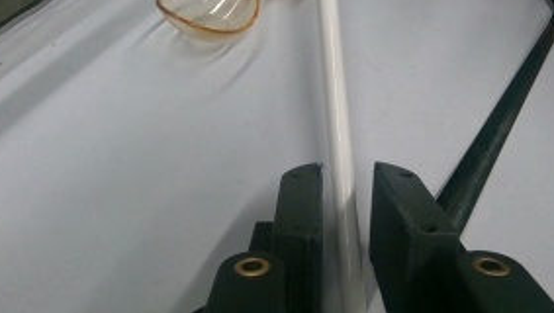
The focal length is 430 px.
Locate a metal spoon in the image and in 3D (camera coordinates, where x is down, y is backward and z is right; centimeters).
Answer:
[519, 85], at (-2.5, -14.5, 8.6)

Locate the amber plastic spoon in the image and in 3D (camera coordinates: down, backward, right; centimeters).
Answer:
(216,4), at (-5.4, -15.4, -2.1)

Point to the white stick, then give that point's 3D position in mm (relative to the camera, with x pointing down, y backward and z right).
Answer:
(333, 104), at (-16, -131, 18)

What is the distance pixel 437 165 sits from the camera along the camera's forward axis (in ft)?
0.408

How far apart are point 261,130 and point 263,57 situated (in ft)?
0.097

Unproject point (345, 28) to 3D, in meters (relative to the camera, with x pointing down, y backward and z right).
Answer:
(-0.046, -0.154, 0.025)

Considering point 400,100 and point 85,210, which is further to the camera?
point 400,100

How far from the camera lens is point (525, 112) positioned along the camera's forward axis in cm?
13.9

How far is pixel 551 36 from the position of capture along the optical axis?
161mm

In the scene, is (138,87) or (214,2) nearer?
(138,87)

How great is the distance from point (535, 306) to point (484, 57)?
0.388 feet

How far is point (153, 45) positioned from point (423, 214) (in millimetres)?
105

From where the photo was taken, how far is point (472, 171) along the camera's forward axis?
124 millimetres

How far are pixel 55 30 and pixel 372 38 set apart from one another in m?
0.106

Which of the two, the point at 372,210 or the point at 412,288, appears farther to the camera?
the point at 372,210

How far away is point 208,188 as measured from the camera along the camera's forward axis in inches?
4.54

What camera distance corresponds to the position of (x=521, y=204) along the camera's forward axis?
119 millimetres

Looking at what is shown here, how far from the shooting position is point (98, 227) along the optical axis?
107 millimetres

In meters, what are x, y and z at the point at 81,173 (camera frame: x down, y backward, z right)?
(0.005, -0.115, -0.052)

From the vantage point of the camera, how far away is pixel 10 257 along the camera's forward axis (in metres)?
0.102
